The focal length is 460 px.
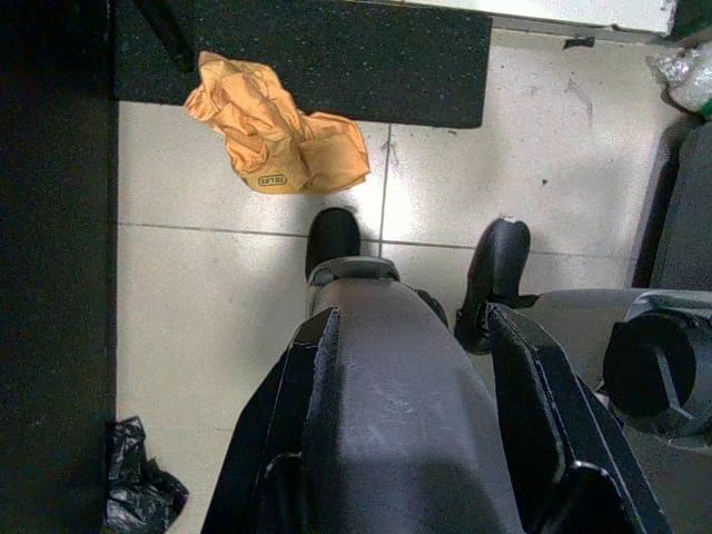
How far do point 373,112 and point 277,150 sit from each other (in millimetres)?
133

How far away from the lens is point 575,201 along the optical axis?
0.62 meters

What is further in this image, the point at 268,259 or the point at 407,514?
the point at 268,259

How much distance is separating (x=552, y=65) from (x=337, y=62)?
0.925 ft

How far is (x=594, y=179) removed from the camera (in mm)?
616

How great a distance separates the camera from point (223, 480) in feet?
0.22

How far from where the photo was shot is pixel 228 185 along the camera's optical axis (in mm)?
579

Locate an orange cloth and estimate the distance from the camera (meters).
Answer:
[278, 139], 0.496 meters

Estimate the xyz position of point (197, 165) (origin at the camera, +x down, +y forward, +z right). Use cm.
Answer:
(-12.8, 57.1, -20.9)

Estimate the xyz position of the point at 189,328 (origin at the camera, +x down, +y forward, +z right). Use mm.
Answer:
(84, 603, -231)

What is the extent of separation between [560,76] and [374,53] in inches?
9.82

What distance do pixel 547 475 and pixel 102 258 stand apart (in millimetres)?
593

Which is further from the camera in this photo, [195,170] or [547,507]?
[195,170]

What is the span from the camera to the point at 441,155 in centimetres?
59.8

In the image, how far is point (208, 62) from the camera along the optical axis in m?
0.49

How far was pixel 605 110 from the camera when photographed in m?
0.60

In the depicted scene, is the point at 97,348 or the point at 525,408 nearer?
the point at 525,408

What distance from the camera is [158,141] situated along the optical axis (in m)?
0.56

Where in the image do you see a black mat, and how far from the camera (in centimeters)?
(323,55), 53.8 centimeters
